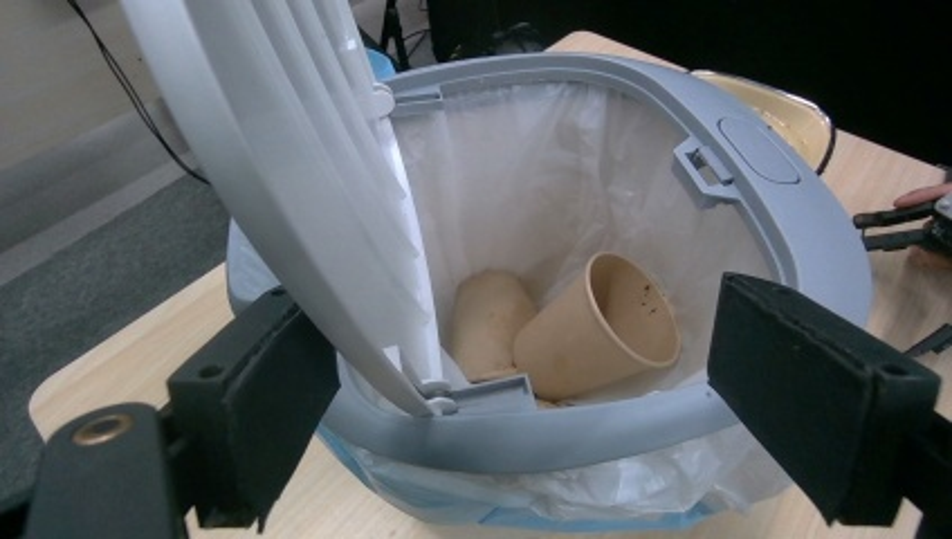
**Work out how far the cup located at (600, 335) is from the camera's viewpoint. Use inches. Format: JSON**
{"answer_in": 10.4}

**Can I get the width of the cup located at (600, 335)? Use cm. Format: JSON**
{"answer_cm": 6.3}

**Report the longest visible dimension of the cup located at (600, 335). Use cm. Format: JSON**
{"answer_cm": 10.0}

